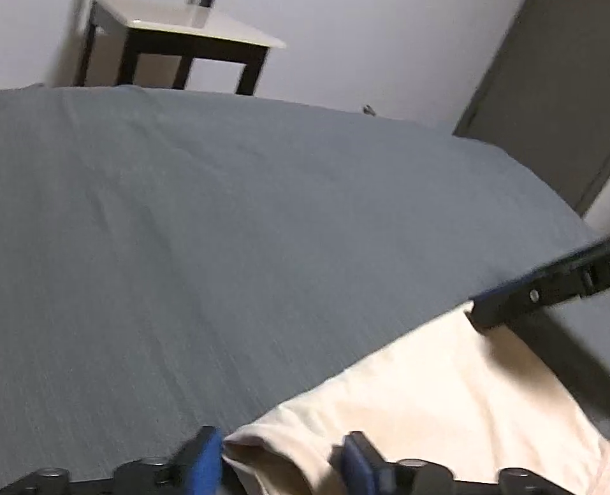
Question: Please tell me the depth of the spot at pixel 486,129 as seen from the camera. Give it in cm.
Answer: 252.1cm.

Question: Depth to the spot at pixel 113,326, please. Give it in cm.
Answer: 17.9cm.

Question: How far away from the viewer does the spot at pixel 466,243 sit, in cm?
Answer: 39.1cm.

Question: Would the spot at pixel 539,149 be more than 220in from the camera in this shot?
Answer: No.

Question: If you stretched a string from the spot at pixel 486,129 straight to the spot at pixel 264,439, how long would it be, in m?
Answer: 2.702m.

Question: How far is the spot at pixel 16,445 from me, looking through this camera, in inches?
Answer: 4.8in.

